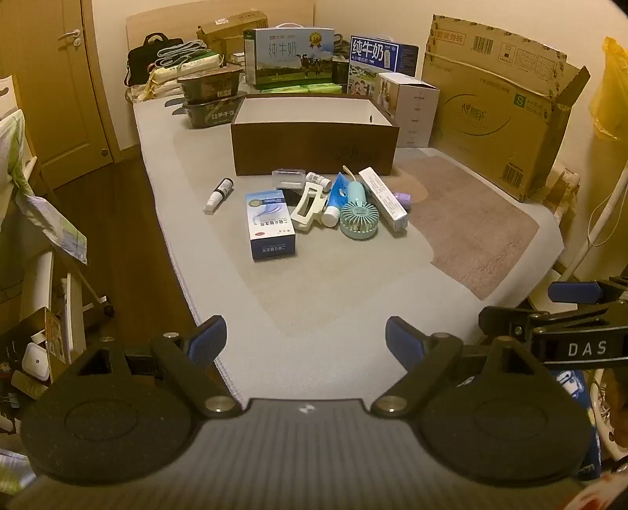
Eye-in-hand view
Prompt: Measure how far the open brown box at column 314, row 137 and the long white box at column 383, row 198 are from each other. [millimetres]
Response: 188 mm

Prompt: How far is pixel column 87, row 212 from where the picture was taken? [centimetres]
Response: 126.0 cm

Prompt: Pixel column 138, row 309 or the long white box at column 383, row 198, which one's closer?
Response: the long white box at column 383, row 198

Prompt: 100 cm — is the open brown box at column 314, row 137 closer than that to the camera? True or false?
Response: true

